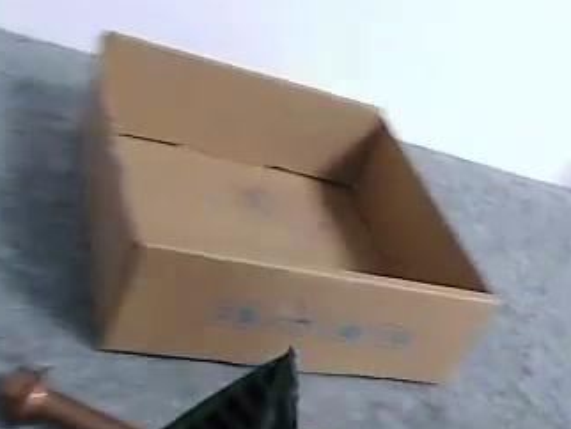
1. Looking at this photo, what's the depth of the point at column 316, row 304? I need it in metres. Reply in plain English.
That's 0.294 metres.
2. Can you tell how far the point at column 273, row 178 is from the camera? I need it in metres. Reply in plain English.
Its depth is about 0.428 metres.
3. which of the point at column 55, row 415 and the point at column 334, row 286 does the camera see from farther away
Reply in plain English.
The point at column 334, row 286 is the farther one.
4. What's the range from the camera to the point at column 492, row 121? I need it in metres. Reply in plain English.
0.562 metres from the camera.
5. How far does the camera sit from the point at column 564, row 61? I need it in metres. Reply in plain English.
Approximately 0.545 metres.
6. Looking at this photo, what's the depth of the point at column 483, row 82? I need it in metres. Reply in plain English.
It's about 0.540 metres away.
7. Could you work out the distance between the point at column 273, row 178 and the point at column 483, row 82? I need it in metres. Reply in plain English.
0.193 metres or so.
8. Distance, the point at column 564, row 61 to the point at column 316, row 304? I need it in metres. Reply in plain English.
I'd say 0.340 metres.
